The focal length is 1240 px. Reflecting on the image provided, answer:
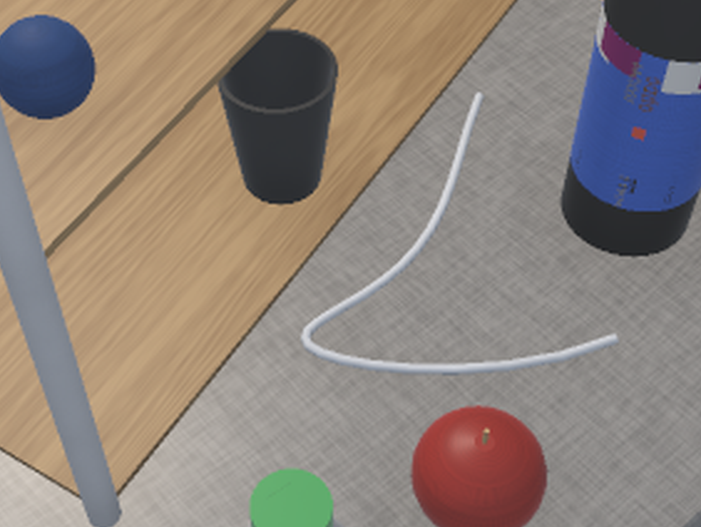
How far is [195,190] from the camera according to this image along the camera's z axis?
2.449 ft

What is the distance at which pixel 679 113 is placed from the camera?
633mm

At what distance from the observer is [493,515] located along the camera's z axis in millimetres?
573

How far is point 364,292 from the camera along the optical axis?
699 millimetres
